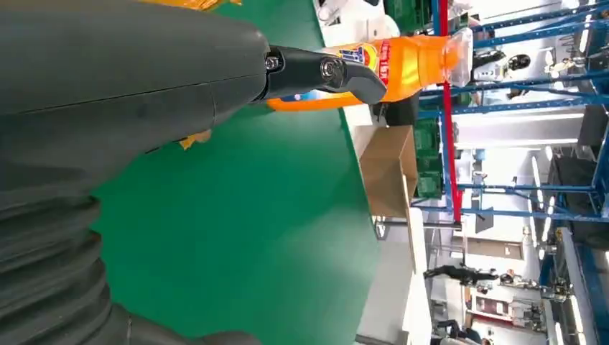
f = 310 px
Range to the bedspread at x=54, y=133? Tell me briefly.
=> I can't spot any bedspread.
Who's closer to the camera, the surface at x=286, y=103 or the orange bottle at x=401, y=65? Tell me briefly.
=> Pretty sure it's the orange bottle at x=401, y=65.
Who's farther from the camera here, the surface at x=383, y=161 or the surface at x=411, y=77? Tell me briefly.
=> The surface at x=383, y=161.
